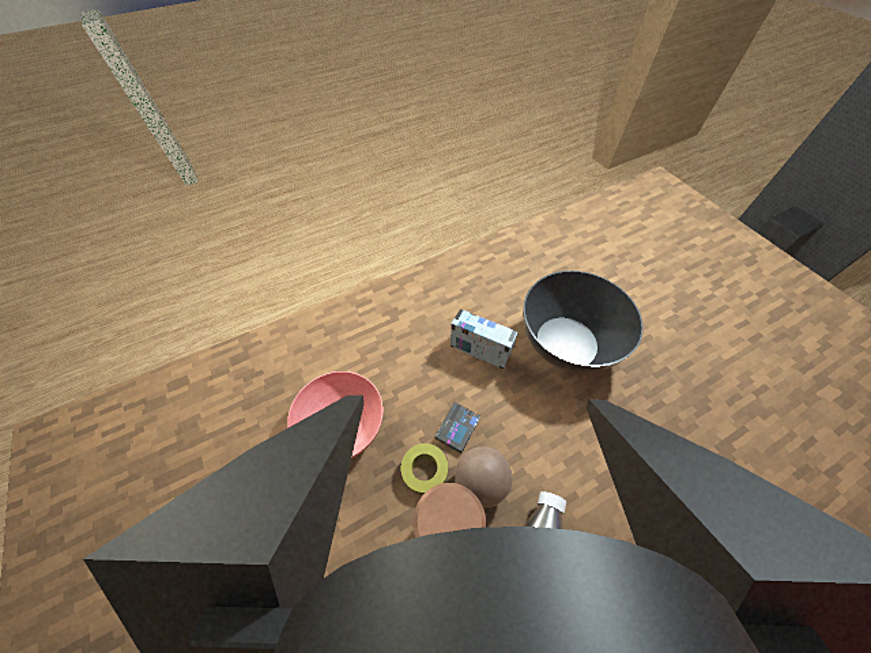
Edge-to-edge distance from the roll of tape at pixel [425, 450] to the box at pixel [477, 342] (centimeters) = 15.0
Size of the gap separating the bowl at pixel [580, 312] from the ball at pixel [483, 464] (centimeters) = 13.8
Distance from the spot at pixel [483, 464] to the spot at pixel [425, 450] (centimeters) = 8.6
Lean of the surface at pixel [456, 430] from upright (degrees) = 90
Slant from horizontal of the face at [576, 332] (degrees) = 0
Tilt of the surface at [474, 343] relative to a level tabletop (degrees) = 90
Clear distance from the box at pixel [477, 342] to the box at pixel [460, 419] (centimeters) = 8.2
